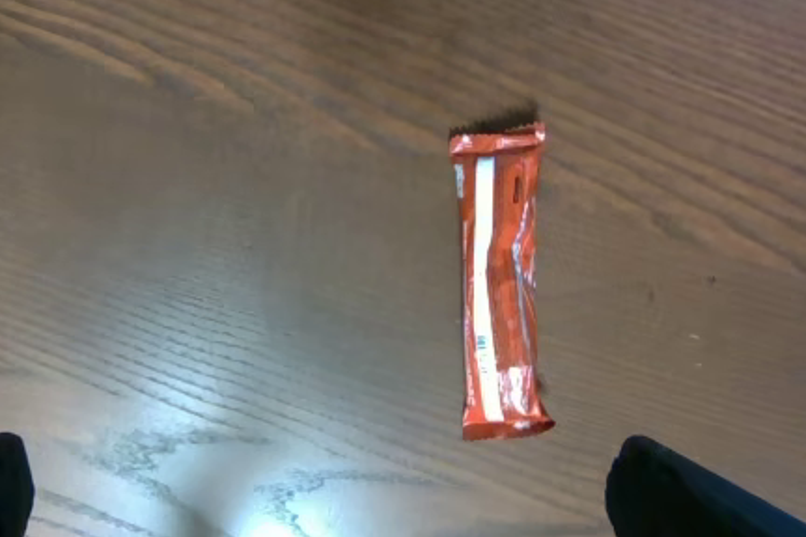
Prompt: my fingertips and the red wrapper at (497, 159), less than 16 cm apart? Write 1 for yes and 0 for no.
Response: 0

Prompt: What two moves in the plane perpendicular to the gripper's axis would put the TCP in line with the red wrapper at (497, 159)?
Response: right by 10.2 cm, down by 3.0 cm

